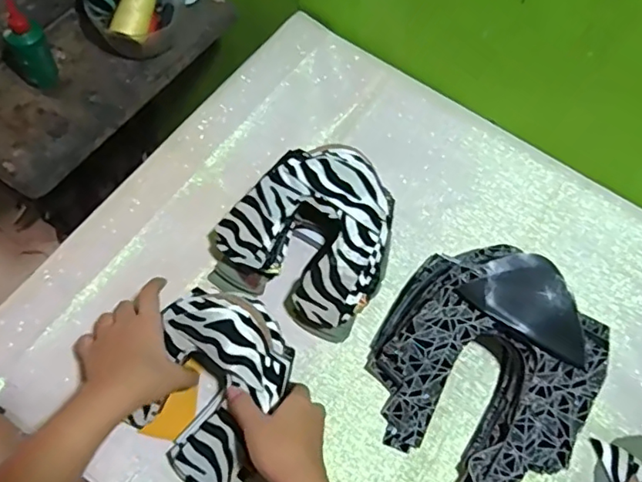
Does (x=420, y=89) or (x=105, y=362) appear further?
(x=420, y=89)

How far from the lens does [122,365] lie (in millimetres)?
460

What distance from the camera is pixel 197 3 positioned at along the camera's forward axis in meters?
0.753

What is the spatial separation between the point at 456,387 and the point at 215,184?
1.143 ft

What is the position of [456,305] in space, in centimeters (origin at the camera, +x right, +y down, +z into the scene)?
(12.8, 6.1, 53.2)

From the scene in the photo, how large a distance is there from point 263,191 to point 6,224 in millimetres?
1080

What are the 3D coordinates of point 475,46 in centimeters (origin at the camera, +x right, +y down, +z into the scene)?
(17.7, -22.3, 64.7)

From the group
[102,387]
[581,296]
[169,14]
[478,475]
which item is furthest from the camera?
[169,14]

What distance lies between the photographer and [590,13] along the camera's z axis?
0.547m

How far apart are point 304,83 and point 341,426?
42.3cm

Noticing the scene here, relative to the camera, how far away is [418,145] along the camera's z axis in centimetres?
70.8

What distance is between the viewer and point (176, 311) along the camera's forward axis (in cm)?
51.5

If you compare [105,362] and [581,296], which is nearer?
[105,362]

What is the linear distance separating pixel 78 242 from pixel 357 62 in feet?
1.383

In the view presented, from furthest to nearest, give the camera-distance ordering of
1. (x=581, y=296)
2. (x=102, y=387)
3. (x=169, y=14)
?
(x=169, y=14) → (x=581, y=296) → (x=102, y=387)

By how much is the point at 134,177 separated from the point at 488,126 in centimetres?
44.6

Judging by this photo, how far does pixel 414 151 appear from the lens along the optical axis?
70.4 centimetres

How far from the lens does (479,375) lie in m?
0.586

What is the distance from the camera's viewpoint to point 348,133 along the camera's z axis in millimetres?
704

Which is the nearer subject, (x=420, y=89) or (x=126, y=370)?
(x=126, y=370)

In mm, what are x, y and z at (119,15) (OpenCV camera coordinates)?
(-246, -277, 676)

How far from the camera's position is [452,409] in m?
0.568

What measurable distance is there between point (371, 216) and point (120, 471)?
33.9cm
